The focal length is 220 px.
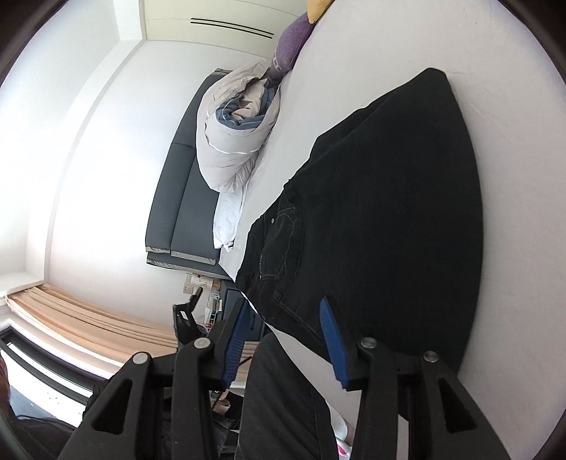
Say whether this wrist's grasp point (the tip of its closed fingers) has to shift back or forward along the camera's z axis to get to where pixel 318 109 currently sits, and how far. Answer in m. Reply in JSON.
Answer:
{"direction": "forward", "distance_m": 0.266}

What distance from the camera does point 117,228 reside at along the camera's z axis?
1.44 m

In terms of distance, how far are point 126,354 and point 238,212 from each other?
1108 mm

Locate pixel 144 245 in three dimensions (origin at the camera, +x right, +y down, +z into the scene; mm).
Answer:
(-1139, 8, 1522)

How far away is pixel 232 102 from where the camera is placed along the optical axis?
31.36 inches

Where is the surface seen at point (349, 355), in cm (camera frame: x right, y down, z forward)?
(2.5, 4.3, 7.3)

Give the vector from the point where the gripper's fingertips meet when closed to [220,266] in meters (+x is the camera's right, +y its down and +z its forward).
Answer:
(-0.482, 0.129, 1.465)

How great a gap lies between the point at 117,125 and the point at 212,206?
1371 millimetres

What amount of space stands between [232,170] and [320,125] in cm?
69.4

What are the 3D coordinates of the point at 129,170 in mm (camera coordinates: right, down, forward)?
(-1343, -652, 1461)

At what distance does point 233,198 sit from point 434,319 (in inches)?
48.41

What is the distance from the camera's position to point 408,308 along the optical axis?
117mm

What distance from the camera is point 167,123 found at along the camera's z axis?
5.118 feet

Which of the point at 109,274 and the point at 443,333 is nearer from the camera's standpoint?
the point at 443,333

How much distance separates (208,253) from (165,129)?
4.027 feet

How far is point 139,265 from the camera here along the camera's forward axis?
59.25 inches

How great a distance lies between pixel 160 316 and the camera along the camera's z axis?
1557 mm

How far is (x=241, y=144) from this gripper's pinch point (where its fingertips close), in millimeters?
841

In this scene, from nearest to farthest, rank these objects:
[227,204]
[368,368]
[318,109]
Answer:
[368,368] < [318,109] < [227,204]

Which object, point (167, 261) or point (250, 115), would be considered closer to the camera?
point (250, 115)

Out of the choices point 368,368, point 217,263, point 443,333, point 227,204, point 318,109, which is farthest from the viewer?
point 217,263

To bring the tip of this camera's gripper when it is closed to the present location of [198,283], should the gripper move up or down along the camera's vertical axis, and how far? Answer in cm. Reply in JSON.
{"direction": "down", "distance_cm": 27.2}

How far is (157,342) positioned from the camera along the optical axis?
46.61 inches

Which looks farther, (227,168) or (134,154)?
(134,154)

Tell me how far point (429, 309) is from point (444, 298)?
0.01m

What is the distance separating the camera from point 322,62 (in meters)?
0.41

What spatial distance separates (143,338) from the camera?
114.6 centimetres
